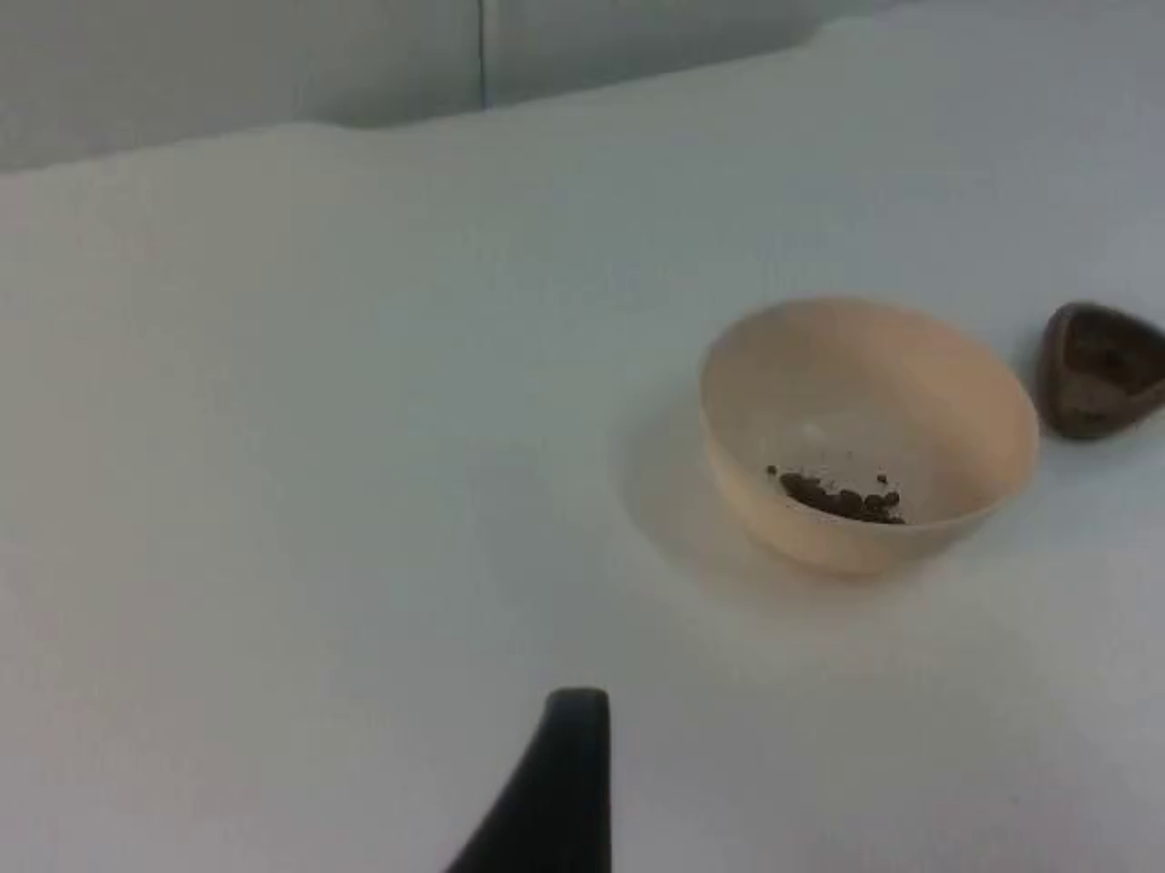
To fit around the bowl located at 860,395, the fingers should spread 15 cm.
Along the camera's viewing axis, the bowl located at 860,395 is 55 cm out.
